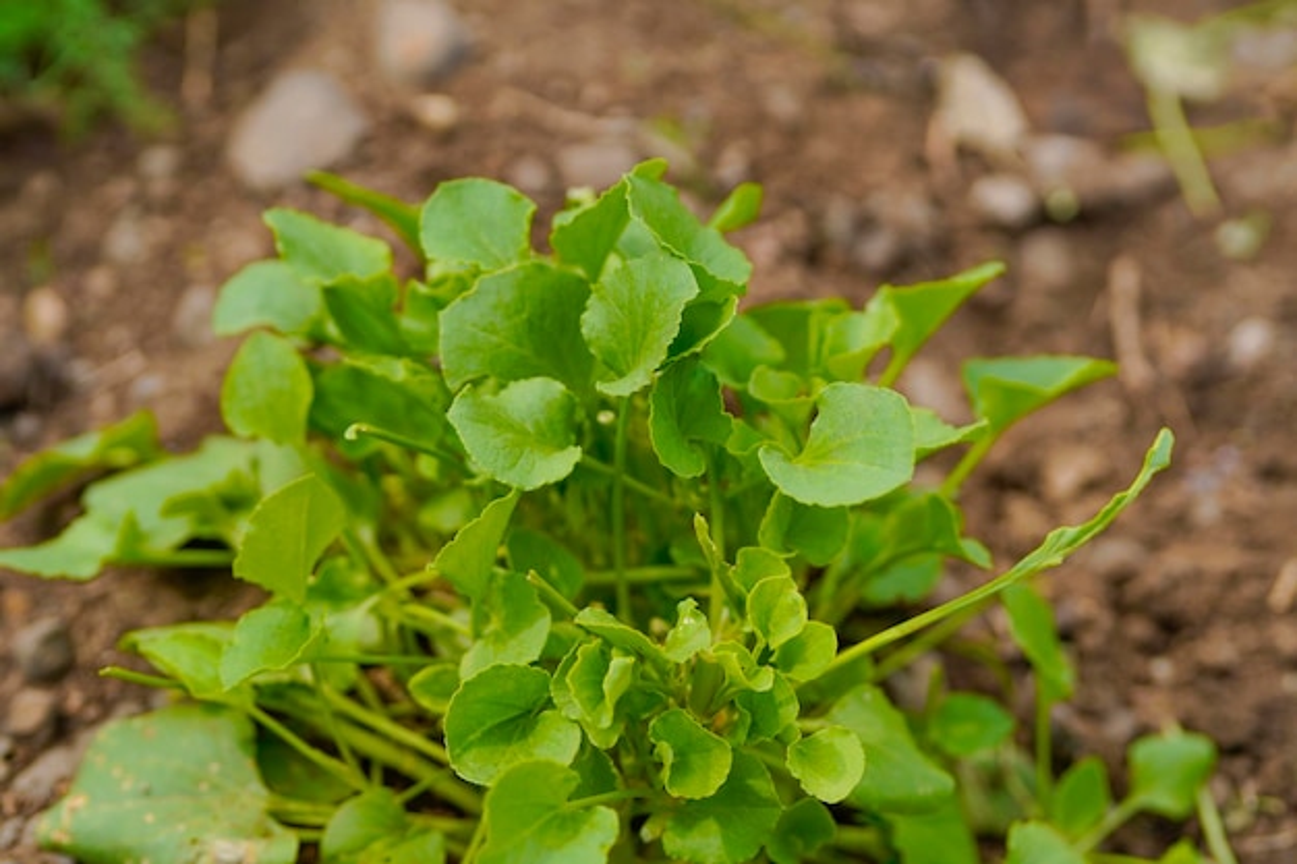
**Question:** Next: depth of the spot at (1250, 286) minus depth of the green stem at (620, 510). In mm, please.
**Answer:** 207

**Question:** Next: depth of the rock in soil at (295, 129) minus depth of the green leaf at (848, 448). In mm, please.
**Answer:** 218

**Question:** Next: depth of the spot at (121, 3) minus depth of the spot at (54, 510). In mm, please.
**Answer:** 147

